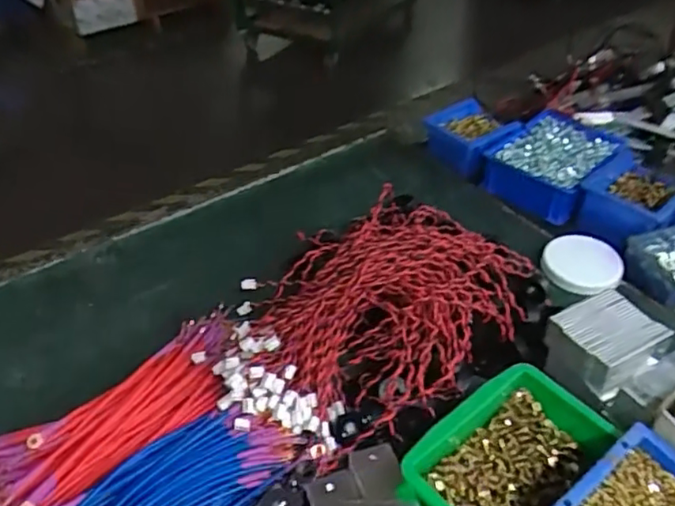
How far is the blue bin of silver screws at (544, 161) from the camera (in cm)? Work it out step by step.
Endpoints: (574, 120), (510, 205)
Real span ≈ 17.4 cm
Span in pixels = √((574 - 510)² + (205 - 120)²) = 106 px
Focal length ≈ 620 px
Distance = focal length · real span / span in pixels = 620 · 17.4 / 106 = 101.8 cm
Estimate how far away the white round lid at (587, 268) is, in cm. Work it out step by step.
Endpoints: (540, 265), (623, 265)
Real span ≈ 11.4 cm
Span in pixels = 623 - 540 = 83 px
Distance = focal length · real span / span in pixels = 620 · 11.4 / 83 = 85.2 cm
